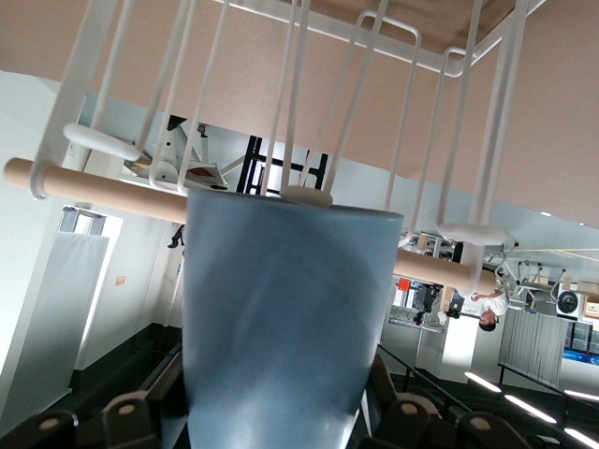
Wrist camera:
Quick one: depth of pixel (63, 171)? Use a full sentence.
Answer: Judging by eye, pixel (63, 171) is 169 mm from the camera.
Has pixel (471, 245) got more than 300 mm of space between it and the camera? (yes/no)
Answer: no
Find which of pixel (331, 15) and pixel (330, 148) lies farther from the camera. Use a full sentence.
Answer: Of pixel (331, 15) and pixel (330, 148), the one with the larger depth is pixel (330, 148).
